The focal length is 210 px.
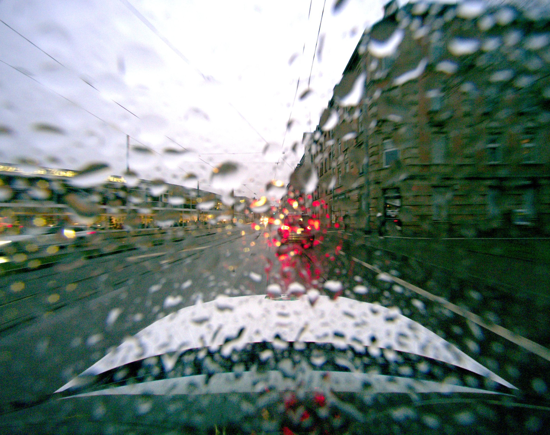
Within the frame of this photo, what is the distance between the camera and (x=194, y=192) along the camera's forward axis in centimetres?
3842

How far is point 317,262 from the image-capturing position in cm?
956

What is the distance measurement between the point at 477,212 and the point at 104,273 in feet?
67.7

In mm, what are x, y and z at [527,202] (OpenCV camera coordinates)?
(17851, -965, 14784)

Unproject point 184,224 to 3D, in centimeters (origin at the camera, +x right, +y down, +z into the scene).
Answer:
(-1650, 147, 3607)

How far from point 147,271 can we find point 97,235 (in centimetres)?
1319

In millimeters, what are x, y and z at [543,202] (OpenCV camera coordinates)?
(18613, -988, 14485)

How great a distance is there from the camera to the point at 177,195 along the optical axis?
35.6 m

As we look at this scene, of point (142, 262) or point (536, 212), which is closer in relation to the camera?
point (142, 262)

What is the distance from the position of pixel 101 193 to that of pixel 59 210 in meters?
4.22

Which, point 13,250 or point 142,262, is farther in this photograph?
point 13,250

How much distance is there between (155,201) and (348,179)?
31.9 metres

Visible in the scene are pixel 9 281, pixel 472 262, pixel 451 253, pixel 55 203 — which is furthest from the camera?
pixel 55 203

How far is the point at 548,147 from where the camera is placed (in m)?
14.6

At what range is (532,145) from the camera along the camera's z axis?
14.8m

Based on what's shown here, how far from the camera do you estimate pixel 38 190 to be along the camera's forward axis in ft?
70.4

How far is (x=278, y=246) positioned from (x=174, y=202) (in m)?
29.7

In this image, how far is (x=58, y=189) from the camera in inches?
882

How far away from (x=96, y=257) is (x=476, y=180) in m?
22.5

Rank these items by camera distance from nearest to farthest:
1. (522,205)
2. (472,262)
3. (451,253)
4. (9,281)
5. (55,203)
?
1. (9,281)
2. (472,262)
3. (451,253)
4. (522,205)
5. (55,203)

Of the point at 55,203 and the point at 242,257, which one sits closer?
the point at 242,257

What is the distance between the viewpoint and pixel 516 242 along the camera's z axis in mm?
10939

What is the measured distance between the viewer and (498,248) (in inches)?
334
